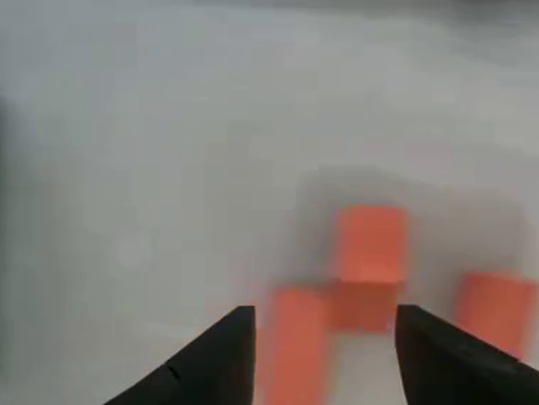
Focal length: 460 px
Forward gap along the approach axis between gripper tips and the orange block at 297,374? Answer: The orange block at 297,374 is 0.083 m ahead.
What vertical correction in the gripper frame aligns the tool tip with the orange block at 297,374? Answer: The gripper should go 0.069 m down.
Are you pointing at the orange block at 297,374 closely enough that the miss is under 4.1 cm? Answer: Nope.
